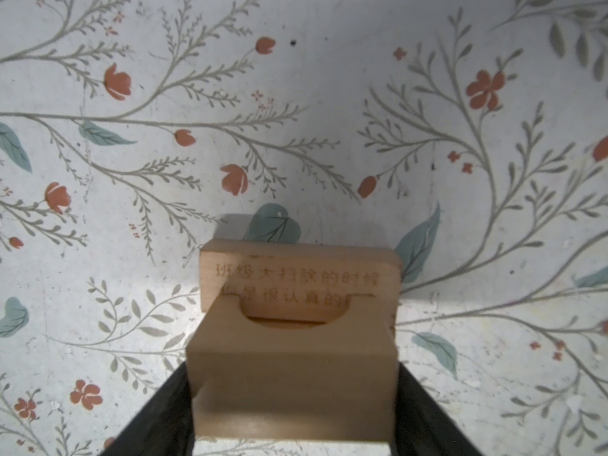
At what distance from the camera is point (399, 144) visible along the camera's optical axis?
10.5 centimetres

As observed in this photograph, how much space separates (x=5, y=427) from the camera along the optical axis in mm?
146

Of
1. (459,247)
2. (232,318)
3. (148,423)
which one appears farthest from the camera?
(459,247)

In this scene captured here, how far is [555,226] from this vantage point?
0.364ft

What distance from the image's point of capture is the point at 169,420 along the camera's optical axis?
2.82 inches

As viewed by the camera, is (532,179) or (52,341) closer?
(532,179)

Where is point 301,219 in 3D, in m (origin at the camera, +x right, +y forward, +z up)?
(-0.001, 0.114, 0.003)

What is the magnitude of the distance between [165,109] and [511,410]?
191 millimetres

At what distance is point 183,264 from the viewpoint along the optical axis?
0.395 feet

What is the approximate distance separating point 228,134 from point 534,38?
11.1cm

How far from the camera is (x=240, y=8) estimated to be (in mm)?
95

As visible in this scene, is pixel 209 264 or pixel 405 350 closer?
pixel 209 264

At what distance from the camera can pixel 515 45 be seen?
9.6cm

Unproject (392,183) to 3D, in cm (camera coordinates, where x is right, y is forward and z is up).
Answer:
(3.4, 10.9, 1.6)

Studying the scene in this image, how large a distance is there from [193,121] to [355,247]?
7.8cm

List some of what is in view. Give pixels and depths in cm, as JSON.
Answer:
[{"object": "notched tan bar", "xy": [293, 361], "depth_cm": 7.7}]

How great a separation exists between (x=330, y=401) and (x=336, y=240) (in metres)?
0.054

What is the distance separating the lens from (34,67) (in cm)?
10.2
